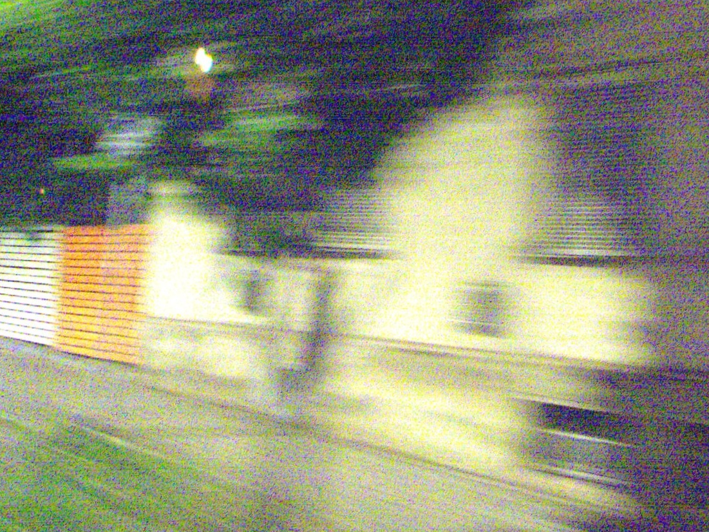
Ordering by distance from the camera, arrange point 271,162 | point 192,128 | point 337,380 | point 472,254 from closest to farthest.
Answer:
1. point 192,128
2. point 271,162
3. point 472,254
4. point 337,380

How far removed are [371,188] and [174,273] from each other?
19.6ft

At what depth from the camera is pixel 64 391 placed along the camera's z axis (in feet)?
25.2

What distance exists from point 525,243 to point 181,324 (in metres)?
4.53

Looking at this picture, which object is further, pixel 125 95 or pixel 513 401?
pixel 513 401

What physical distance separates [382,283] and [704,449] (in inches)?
128

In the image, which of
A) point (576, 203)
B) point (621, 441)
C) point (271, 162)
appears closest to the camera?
point (271, 162)

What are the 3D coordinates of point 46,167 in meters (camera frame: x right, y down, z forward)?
(-4.70, -1.42, 10.47)

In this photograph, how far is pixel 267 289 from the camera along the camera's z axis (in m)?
7.26

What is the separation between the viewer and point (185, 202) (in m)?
3.42

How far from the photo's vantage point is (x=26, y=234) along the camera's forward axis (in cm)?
1050

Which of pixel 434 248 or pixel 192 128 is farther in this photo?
pixel 434 248

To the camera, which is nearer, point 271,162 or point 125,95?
point 125,95

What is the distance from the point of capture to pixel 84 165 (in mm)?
3026

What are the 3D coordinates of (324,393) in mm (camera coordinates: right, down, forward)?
(-307, 1289, 6607)

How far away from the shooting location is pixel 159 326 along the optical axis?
831 centimetres

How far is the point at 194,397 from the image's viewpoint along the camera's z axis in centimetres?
779

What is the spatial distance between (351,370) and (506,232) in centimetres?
207

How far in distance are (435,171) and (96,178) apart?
574 cm

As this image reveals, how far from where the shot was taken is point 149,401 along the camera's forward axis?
7.49 metres

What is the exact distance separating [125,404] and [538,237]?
15.9ft

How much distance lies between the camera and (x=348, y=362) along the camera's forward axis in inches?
254

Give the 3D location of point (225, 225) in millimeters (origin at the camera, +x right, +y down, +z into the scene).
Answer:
(-594, -174, 3052)
